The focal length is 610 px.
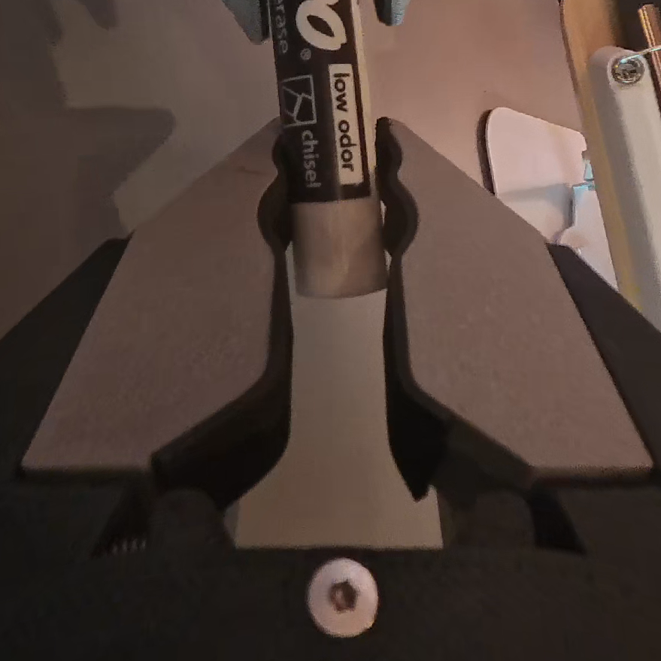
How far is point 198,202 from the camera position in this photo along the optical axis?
10.1 centimetres

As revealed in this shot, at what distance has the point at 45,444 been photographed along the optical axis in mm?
71

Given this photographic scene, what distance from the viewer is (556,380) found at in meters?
0.076

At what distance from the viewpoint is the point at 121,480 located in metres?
0.069

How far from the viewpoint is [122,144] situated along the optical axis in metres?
0.162

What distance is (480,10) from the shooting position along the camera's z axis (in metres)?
0.329

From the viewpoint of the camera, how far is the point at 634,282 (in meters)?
0.232
